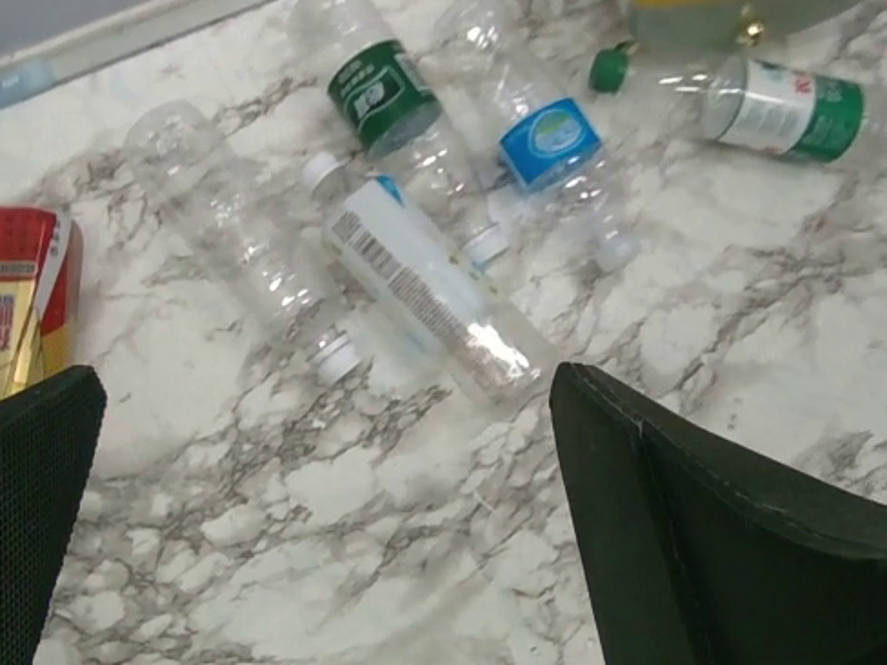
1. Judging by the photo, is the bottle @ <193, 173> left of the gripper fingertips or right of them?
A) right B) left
B) left
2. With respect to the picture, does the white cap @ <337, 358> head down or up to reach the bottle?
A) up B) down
A) up
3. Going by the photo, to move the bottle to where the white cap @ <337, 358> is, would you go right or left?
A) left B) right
B) right
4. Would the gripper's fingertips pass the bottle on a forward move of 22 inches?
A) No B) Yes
B) Yes
